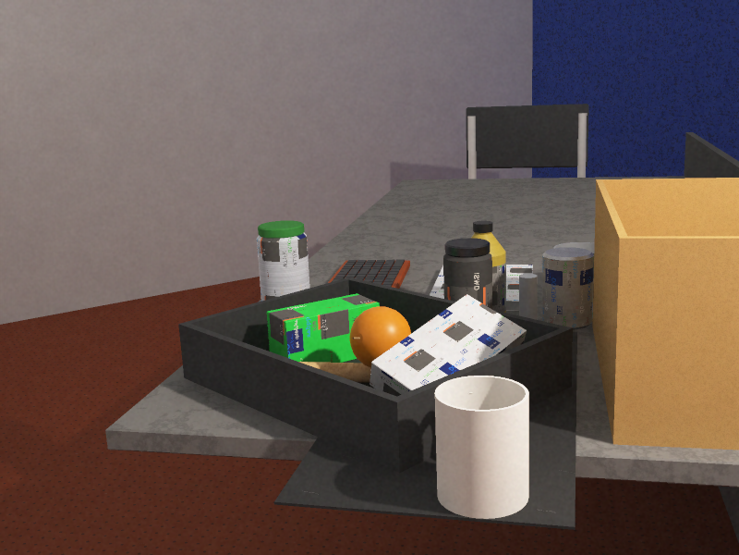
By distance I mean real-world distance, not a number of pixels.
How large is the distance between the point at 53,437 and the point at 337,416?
186.0cm

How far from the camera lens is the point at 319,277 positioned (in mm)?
1633

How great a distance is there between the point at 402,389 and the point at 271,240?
479 millimetres

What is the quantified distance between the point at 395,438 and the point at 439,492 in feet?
0.25

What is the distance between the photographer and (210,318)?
1135 mm

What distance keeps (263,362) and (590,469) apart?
37.9 cm

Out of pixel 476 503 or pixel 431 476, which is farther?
pixel 431 476

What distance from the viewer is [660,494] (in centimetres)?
204.3

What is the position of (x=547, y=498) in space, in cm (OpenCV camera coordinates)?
(16.4, 20.3, 79.0)

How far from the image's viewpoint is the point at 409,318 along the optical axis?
3.996ft

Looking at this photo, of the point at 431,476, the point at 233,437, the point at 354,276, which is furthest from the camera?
the point at 354,276

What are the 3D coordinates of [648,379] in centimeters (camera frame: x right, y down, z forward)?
(28.4, 10.4, 87.2)

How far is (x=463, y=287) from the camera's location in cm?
118.2

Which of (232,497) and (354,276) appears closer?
(354,276)

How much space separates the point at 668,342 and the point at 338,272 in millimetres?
836

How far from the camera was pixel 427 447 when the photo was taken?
34.40 inches

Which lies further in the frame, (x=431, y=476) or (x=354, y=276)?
(x=354, y=276)

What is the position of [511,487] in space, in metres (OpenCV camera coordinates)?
(0.125, 0.186, 0.758)

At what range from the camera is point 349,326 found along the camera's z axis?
3.777ft

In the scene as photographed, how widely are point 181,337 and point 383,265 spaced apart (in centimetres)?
59.8

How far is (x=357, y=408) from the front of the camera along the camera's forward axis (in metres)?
0.88

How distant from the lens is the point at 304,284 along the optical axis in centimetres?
138.0

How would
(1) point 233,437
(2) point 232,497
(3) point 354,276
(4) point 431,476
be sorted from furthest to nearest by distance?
(2) point 232,497, (3) point 354,276, (1) point 233,437, (4) point 431,476
